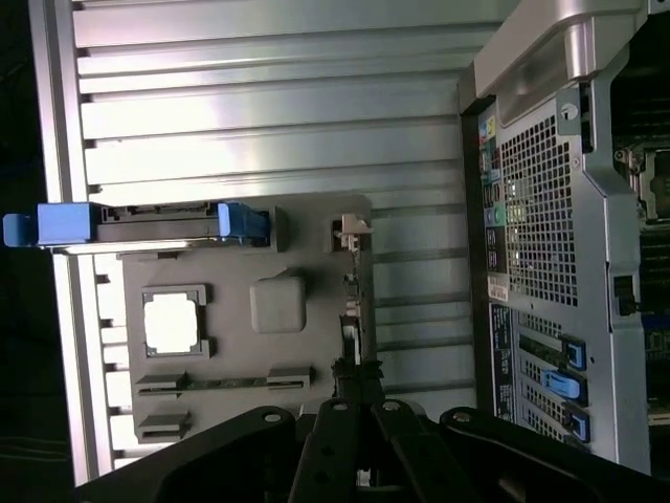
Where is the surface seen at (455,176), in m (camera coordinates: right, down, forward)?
(0.107, -0.070, 0.362)

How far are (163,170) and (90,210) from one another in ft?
0.56

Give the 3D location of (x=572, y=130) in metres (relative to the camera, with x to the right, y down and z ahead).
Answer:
(0.125, -0.066, 0.214)

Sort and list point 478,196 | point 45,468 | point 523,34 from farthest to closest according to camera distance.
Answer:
1. point 45,468
2. point 478,196
3. point 523,34

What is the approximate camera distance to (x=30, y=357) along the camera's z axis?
1.23 meters

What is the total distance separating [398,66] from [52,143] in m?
0.31

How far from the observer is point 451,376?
0.37 meters

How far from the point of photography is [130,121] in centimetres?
36.2

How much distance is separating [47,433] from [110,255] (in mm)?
1239

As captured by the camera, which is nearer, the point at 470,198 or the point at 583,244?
the point at 583,244

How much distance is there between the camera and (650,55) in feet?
1.02

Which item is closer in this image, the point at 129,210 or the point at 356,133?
the point at 129,210

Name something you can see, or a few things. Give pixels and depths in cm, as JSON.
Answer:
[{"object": "grey tray", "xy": [315, 335], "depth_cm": 36.4}, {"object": "CPU", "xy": [173, 322], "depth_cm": 34.5}, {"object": "open case", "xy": [544, 210], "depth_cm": 25.4}, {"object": "memory stick", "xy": [220, 383], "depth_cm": 35.1}, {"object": "hard drive", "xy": [157, 214], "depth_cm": 21.1}]

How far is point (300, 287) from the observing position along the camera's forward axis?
0.733 feet

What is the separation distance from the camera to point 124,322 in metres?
0.37

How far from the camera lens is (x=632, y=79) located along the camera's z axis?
1.133 feet

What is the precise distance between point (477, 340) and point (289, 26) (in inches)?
12.52

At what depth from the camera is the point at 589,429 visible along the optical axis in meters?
0.23
